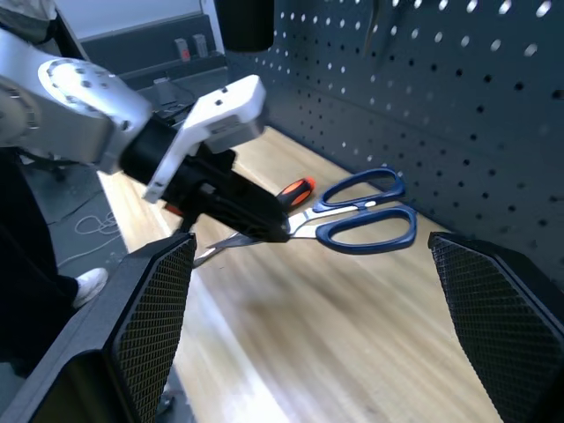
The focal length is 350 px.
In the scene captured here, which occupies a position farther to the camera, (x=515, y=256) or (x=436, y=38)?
(x=436, y=38)

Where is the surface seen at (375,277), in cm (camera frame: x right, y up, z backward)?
(9.2, -6.3, -32.7)

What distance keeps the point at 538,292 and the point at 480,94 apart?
10.65 inches

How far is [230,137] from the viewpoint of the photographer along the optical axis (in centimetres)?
22.7

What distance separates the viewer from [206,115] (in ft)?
0.709

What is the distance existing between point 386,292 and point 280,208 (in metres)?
0.126

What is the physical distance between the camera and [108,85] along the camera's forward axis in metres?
0.230

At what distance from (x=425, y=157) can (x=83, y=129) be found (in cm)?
31.0

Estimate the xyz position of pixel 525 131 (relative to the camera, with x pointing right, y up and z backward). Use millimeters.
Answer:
(191, 61, -267)

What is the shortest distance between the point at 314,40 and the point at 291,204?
213 millimetres

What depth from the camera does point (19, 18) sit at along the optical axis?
0.729 ft

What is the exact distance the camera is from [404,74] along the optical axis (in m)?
0.339

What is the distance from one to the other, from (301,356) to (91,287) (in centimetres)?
113.8

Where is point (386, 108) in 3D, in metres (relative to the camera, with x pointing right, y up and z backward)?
(0.118, 0.111, -0.380)

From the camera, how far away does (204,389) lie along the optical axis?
0.870 ft

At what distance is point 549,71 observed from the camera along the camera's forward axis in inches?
9.38

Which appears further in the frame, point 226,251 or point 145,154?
point 226,251

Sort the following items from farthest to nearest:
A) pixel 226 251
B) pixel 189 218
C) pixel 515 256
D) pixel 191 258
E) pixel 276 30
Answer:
pixel 276 30 > pixel 226 251 > pixel 189 218 > pixel 191 258 > pixel 515 256

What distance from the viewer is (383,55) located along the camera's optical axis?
35.2 centimetres

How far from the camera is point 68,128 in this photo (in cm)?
21.0

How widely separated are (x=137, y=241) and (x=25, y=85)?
0.246 m

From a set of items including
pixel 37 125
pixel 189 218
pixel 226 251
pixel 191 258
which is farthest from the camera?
pixel 226 251
